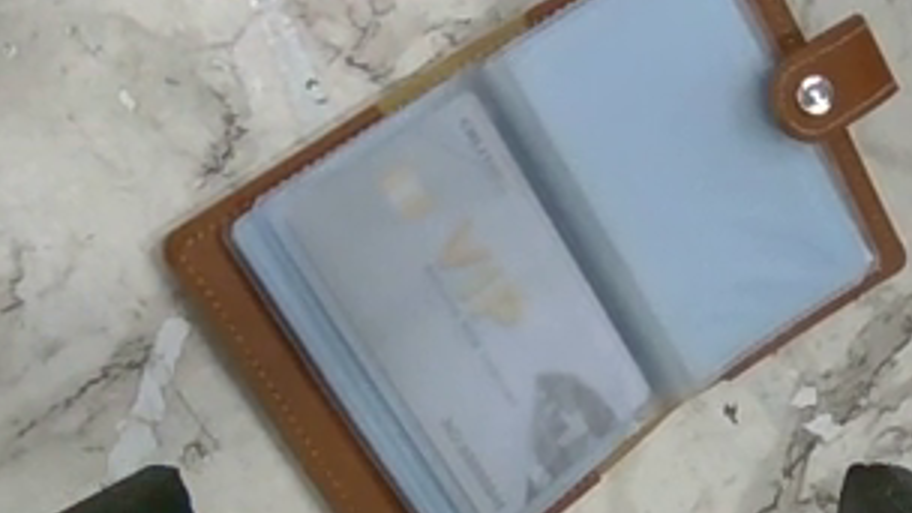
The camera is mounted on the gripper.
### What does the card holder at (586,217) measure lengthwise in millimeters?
166 millimeters

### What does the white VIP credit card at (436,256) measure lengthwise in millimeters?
93 millimeters

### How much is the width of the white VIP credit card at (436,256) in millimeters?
54 millimeters

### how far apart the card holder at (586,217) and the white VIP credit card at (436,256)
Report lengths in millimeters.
38 millimeters

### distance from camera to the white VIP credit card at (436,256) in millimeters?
288 millimeters

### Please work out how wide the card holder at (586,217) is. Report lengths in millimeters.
99 millimeters

